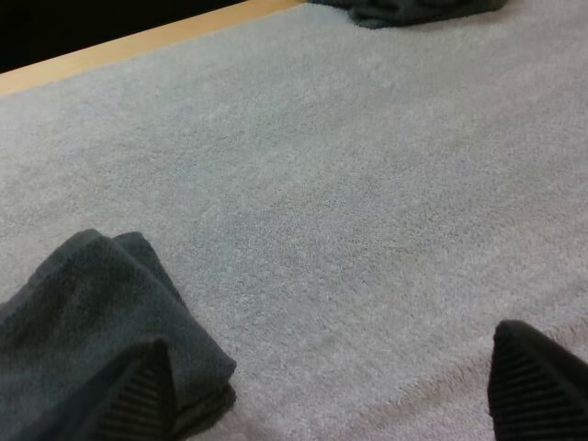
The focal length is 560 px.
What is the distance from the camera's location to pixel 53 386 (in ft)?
1.088

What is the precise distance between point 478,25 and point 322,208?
331 millimetres

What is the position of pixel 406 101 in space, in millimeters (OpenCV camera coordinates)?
(98, -127, 549)

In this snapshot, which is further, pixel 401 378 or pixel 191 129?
pixel 191 129

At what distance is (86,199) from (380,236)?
0.854 feet

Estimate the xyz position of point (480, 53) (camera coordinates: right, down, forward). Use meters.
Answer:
(0.183, -0.187, 0.595)

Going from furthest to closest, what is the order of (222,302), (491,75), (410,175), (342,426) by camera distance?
(491,75) > (410,175) > (222,302) > (342,426)

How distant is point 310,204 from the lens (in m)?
0.464

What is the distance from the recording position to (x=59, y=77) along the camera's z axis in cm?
64.9

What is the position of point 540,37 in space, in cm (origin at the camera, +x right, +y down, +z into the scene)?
(25.2, -20.8, 60.7)

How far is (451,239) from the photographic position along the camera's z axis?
42.3cm

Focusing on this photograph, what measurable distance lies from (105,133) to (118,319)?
0.274 meters

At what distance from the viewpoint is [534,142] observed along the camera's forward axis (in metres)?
0.488

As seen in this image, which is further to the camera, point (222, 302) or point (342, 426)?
point (222, 302)

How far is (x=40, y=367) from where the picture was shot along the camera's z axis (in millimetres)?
341

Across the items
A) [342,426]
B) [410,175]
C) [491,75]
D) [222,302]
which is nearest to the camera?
[342,426]

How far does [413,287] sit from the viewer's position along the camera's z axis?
0.395 meters

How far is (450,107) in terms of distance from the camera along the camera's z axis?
535 millimetres

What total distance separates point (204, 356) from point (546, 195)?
29.4 centimetres

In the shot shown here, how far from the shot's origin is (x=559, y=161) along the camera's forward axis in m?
0.469

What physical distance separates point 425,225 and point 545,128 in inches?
6.39

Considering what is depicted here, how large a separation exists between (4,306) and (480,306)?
316 mm
